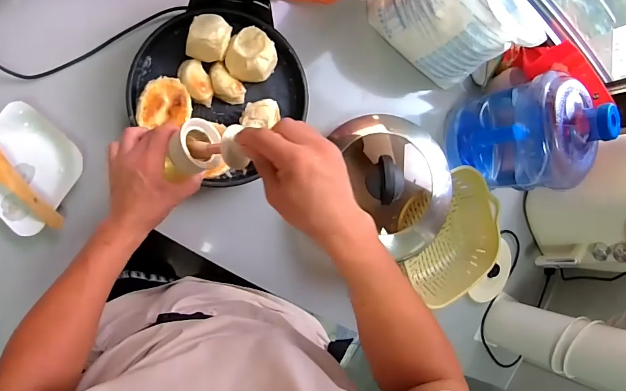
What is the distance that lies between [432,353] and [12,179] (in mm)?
638

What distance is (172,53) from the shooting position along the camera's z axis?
0.577 metres

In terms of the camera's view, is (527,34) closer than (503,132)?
Yes

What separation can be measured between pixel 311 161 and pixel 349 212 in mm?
64

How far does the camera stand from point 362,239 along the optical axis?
392mm

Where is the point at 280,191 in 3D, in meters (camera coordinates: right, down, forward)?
(-0.031, -0.004, 0.389)

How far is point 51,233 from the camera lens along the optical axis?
531 millimetres

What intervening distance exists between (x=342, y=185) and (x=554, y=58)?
1.911 feet

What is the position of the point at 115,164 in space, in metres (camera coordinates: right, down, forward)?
(-0.245, -0.034, 0.455)

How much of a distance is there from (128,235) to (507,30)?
650 mm

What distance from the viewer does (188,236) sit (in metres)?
1.247

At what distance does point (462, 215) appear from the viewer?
80.3 cm

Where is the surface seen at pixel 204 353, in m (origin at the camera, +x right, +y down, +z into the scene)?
(-0.106, 0.171, 0.391)

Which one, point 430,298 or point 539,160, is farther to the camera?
point 430,298

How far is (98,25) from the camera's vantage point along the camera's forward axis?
24.72 inches

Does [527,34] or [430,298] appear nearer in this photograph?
[527,34]

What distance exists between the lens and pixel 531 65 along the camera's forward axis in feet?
2.303

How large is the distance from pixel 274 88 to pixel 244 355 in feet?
1.389

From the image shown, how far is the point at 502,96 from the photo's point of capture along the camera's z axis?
2.347 ft

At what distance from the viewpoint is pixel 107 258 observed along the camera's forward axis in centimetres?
40.4

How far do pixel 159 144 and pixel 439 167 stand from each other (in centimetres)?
46.8
